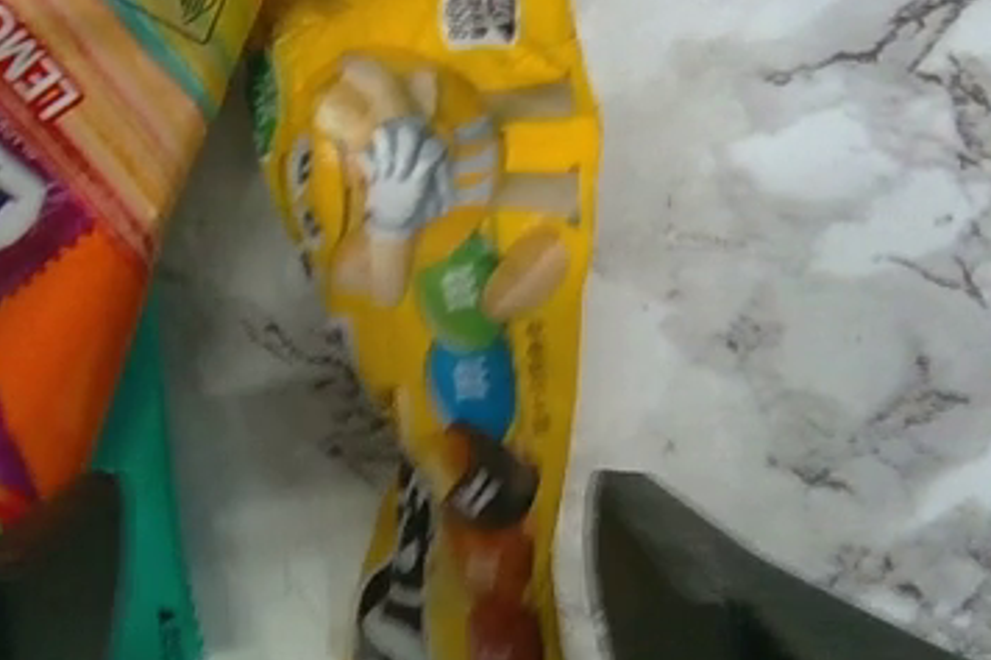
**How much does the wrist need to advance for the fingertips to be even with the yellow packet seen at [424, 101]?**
roughly 2.2 cm

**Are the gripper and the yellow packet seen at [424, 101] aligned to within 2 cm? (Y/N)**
N

